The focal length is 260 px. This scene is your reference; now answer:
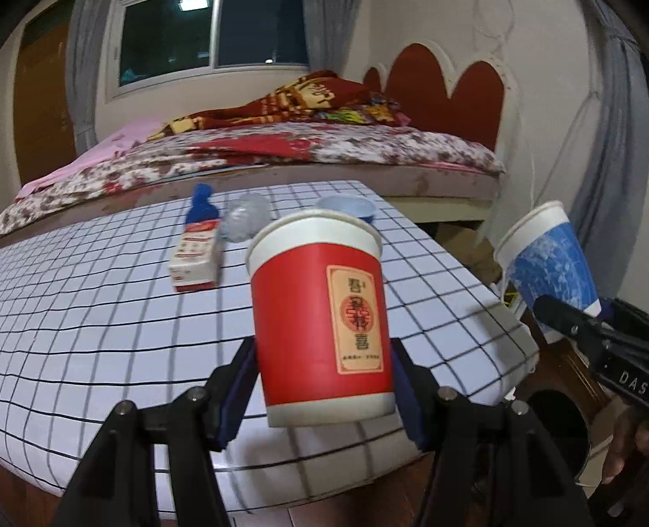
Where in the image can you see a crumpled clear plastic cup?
(247, 216)

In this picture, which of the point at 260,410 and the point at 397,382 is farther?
the point at 260,410

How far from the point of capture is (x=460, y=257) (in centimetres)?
103.4

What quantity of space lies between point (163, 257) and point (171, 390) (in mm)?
215

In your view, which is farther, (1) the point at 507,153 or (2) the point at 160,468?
(1) the point at 507,153

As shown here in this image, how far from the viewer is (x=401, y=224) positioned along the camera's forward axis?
41.2 cm

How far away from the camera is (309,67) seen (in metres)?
1.62

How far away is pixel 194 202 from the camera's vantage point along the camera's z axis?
1.079 ft

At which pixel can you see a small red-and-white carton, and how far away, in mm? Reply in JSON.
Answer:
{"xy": [197, 256], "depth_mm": 258}

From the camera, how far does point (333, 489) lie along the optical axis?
12.1 centimetres

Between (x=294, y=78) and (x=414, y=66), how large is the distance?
954 mm

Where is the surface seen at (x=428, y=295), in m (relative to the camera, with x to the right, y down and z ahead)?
(0.114, 0.034, 0.269)

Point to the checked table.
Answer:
[93, 325]

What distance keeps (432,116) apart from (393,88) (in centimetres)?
45.5

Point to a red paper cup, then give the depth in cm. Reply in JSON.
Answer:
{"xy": [320, 316], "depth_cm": 8.7}

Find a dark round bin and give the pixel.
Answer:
(559, 427)

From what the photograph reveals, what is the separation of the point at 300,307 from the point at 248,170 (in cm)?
56.2

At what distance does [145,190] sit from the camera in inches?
19.69

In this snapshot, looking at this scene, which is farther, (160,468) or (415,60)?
(415,60)

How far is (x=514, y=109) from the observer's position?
695 mm

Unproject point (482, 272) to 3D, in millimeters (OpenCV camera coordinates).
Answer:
(614, 30, 888)

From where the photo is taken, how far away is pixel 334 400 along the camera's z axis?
2.95 inches

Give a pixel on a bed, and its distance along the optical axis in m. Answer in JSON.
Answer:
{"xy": [285, 154], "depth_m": 0.586}
